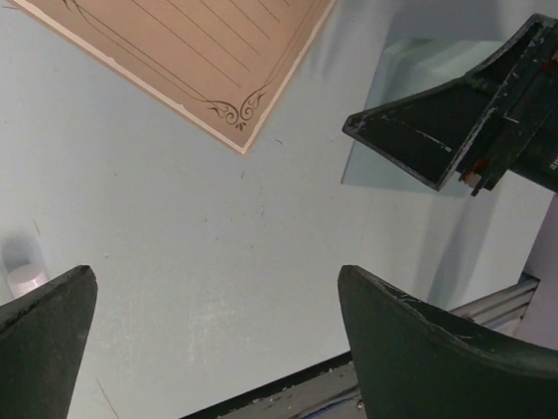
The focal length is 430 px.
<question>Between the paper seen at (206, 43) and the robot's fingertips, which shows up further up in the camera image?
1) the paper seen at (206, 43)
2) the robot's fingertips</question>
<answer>1</answer>
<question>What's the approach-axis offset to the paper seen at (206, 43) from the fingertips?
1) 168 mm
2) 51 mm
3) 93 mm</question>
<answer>1</answer>
